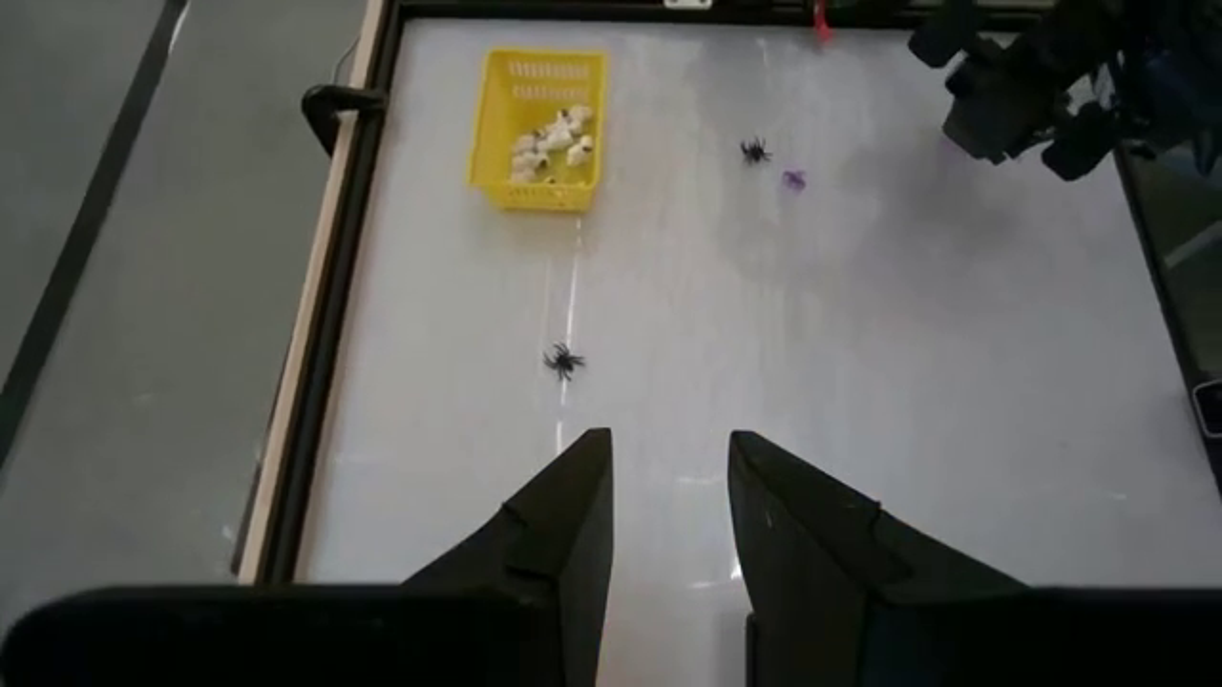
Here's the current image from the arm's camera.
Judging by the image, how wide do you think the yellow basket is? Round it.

5in

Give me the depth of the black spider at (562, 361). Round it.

21in

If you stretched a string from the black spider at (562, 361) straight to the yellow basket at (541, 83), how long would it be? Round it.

11in

